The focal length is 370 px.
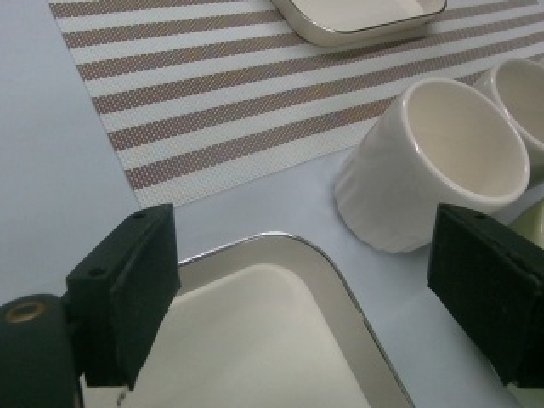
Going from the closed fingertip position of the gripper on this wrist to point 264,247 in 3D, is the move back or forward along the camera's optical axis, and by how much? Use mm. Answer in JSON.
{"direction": "forward", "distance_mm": 44}

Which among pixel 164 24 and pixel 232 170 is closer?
pixel 232 170

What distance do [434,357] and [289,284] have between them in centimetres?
8.1

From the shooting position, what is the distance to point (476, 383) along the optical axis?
18.0 cm

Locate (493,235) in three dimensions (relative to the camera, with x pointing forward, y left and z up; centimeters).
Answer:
(8.4, -5.0, -0.7)

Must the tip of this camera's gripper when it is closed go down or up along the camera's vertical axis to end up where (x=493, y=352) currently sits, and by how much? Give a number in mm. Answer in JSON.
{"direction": "down", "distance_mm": 25}

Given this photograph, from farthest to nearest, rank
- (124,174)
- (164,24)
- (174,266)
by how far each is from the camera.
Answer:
(164,24) → (124,174) → (174,266)

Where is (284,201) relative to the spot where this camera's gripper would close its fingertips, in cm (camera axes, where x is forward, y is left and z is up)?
(7.8, 0.2, 0.9)

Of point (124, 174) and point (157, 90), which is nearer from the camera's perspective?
point (124, 174)

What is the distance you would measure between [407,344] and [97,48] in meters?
0.221

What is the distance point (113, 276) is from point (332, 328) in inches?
4.68

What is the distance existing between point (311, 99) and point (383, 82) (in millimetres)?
63

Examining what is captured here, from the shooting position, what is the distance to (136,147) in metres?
0.179

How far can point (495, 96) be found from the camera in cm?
17.3

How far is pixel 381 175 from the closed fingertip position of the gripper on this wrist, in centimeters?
6.2

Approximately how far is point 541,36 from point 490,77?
0.260 meters

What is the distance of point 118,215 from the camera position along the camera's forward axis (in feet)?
0.533

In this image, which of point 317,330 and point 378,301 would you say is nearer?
point 317,330

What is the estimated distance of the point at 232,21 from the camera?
0.239 metres

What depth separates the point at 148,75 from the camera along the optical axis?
0.200 m

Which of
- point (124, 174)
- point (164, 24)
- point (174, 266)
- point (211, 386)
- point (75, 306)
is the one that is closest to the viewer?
point (75, 306)

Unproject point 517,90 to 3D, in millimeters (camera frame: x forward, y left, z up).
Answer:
(203, -135, 62)

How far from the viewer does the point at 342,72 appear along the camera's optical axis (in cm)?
24.9

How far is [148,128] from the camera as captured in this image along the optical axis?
0.186 meters

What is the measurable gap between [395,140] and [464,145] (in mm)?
54

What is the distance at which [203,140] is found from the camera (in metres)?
0.193

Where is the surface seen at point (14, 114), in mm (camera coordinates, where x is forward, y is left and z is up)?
(168, 119, 41)
